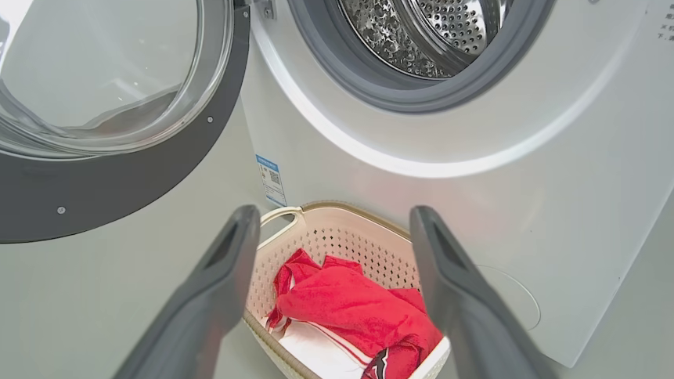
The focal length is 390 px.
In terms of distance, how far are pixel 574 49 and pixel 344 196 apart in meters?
0.350

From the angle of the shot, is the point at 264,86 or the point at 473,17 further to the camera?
the point at 264,86

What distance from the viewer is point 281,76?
1.859ft

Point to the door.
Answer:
(30, 57)

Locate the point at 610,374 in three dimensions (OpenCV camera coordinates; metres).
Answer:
(0.365, 0.247, 0.503)

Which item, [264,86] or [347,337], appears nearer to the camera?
[347,337]

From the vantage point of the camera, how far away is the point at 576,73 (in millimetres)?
346

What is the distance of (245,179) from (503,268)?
64.0cm

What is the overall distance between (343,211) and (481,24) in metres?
0.301

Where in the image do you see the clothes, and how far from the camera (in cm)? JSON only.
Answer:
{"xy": [359, 311], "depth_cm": 47.5}

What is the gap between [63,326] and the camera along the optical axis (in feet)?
1.976

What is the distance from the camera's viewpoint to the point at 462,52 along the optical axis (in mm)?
434

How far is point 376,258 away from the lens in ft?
1.900

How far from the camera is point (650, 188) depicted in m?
0.334

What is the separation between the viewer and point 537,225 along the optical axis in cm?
42.1

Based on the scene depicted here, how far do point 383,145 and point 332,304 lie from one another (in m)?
0.220

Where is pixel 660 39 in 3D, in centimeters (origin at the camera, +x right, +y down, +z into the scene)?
(23.2, -10.8, 28.5)

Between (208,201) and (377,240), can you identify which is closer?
(377,240)

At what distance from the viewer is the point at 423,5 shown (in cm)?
44.3
